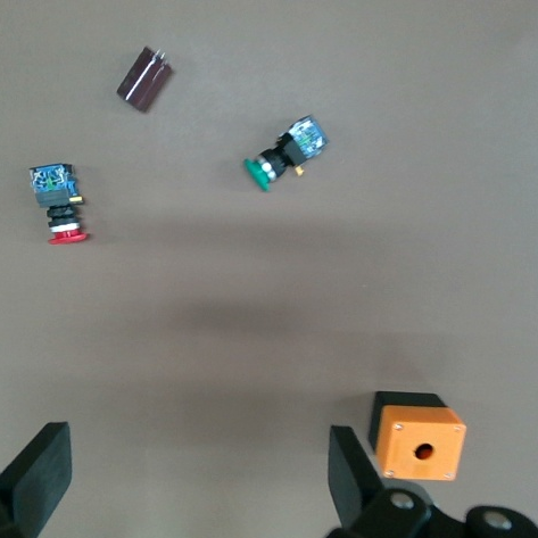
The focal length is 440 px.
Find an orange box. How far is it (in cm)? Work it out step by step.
Location: (420, 438)
Endpoints: (378, 440), (463, 444)
Apparent size = sqrt((463 - 378)^2 + (444 - 440)^2) = 85 px
Physical size: about 8.8 cm
Depth = focal length * physical size / apparent size = 440 * 8.8 / 85 = 45.6 cm
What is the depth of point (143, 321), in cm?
49.7
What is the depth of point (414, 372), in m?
0.512
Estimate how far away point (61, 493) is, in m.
0.142
